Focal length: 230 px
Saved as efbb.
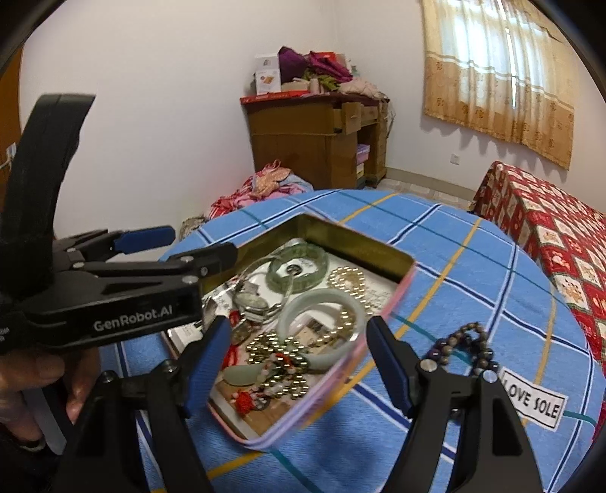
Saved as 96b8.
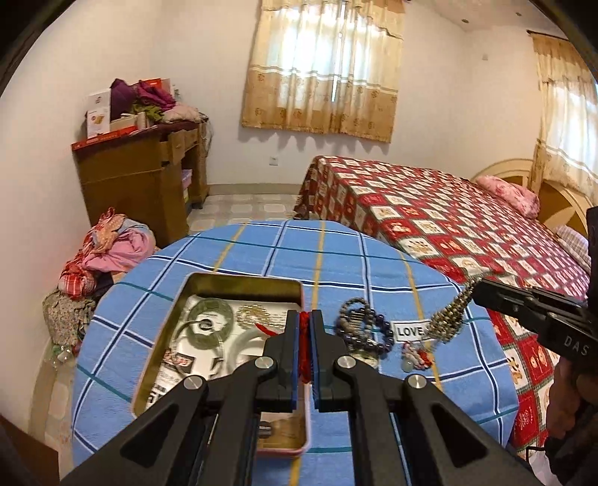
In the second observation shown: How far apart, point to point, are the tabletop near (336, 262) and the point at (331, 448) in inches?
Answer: 11.1 in
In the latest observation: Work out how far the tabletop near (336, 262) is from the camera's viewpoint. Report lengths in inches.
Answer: 15.0 in
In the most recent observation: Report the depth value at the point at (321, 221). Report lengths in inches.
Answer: 19.9 in
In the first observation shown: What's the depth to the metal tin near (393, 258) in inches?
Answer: 8.2 in
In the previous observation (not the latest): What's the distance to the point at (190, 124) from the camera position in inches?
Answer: 37.4 in
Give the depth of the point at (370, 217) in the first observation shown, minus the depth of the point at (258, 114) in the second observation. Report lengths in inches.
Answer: -55.5 in
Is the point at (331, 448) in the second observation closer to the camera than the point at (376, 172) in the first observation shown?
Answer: yep
